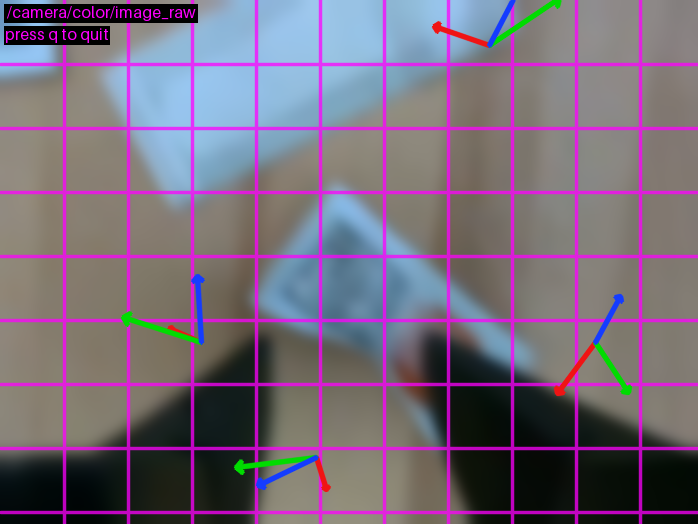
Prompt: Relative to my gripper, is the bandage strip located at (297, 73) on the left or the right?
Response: left

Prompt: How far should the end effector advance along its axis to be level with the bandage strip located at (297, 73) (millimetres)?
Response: 16

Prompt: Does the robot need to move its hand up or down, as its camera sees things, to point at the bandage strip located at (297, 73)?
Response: up

